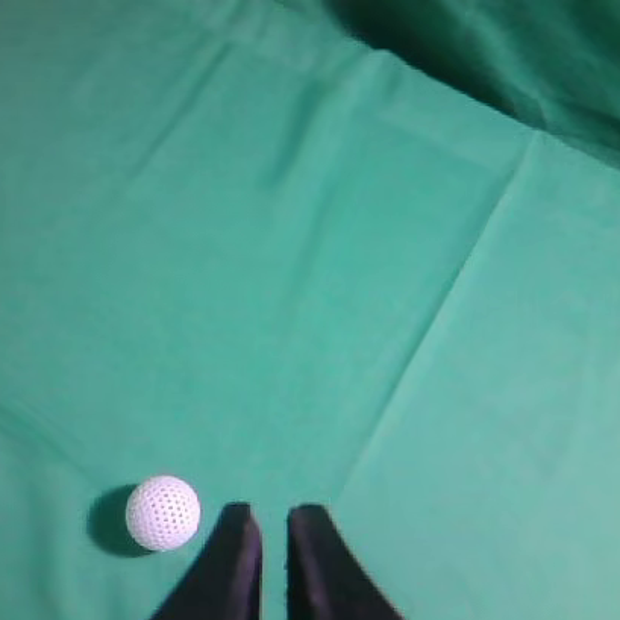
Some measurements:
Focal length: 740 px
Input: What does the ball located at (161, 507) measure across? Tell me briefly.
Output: Looks like 39 mm.
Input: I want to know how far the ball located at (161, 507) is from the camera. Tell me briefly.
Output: 399 mm or so.
